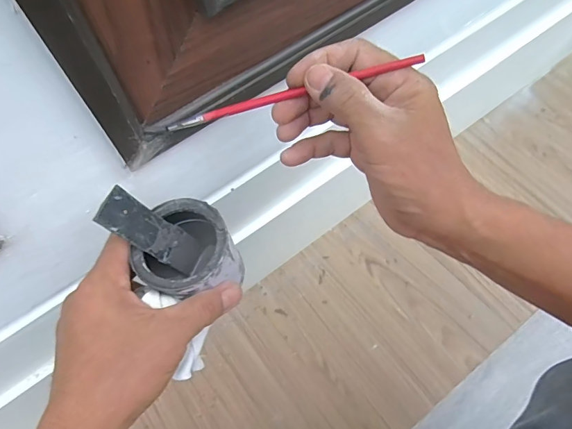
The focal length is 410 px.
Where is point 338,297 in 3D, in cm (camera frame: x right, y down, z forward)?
(8.4, 13.4, 65.7)

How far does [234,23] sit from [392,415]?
54.5 cm

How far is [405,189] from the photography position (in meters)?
0.235

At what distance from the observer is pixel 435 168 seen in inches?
9.11

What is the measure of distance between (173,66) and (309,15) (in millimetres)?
120

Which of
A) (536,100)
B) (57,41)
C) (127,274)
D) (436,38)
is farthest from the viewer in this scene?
(536,100)

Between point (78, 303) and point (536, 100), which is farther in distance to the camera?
point (536, 100)

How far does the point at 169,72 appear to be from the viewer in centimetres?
27.5

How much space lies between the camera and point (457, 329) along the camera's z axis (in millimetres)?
632

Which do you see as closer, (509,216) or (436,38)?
(509,216)

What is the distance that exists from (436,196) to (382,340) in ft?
1.473

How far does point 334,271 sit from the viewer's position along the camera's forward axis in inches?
26.70

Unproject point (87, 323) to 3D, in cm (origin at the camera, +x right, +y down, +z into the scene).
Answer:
(-11.8, 6.5, 23.9)

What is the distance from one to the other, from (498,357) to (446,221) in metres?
0.487

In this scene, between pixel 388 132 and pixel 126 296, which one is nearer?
pixel 388 132

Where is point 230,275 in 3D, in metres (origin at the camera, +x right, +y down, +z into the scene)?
(-0.040, 0.044, 0.291)

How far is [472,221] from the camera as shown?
0.768 ft

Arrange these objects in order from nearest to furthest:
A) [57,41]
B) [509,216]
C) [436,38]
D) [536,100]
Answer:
[57,41] < [509,216] < [436,38] < [536,100]

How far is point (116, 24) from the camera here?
22.6 centimetres

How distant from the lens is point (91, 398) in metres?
0.219

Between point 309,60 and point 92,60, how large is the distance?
4.93 inches

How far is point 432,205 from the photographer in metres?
0.234

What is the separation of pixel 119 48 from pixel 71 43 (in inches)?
1.38
